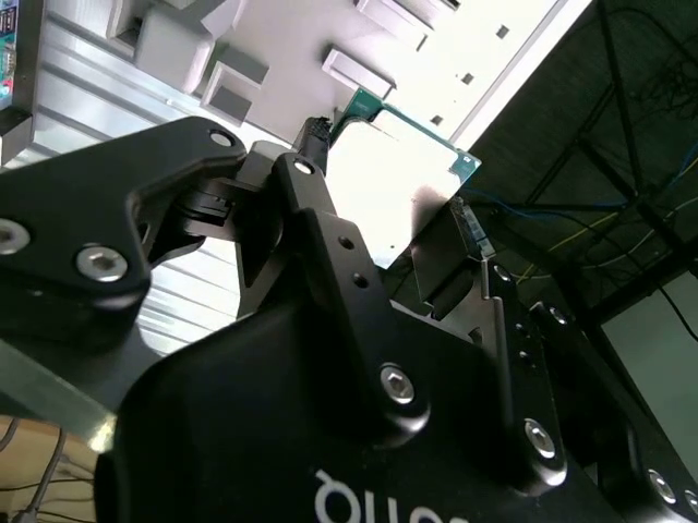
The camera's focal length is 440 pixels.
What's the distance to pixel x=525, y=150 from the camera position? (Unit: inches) about 49.0 inches
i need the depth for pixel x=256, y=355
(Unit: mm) about 70 millimetres
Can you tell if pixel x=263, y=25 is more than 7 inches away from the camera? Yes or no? yes
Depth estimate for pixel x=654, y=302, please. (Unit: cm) about 115.2 centimetres
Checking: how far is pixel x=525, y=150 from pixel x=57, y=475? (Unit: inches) about 59.0 inches
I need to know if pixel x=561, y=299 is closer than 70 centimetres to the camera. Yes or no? no
